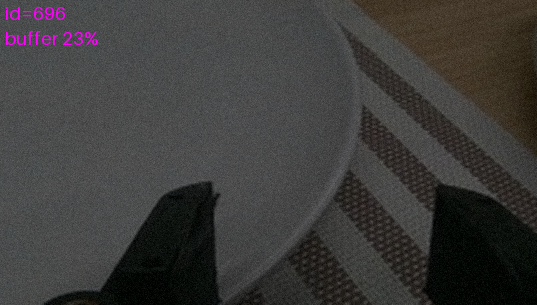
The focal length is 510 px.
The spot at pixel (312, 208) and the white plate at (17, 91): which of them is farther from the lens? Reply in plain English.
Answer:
The white plate at (17, 91) sits farther back.
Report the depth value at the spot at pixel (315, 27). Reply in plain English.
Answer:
It's roughly 0.180 m from the lens.
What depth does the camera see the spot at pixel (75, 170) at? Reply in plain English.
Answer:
Approximately 0.142 m.
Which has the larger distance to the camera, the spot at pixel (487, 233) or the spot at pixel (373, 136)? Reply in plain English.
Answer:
Probably the spot at pixel (373, 136).
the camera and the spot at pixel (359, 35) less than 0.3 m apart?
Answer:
Yes
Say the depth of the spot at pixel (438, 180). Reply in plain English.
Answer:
The spot at pixel (438, 180) sits about 0.156 m away.
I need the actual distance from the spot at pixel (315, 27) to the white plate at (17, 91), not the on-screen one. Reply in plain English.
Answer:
The distance is about 0.100 m.
